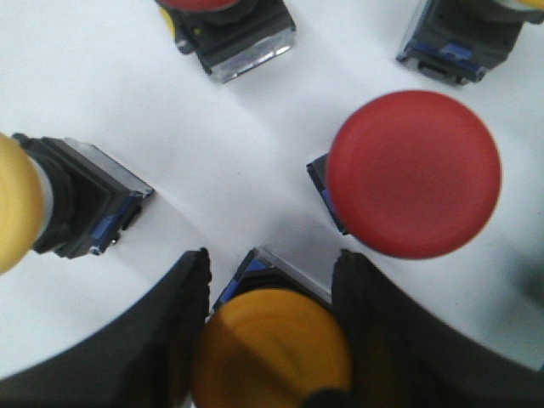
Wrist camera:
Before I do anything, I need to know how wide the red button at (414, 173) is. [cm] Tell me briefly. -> The physical width of the red button at (414, 173) comes out to 4 cm.
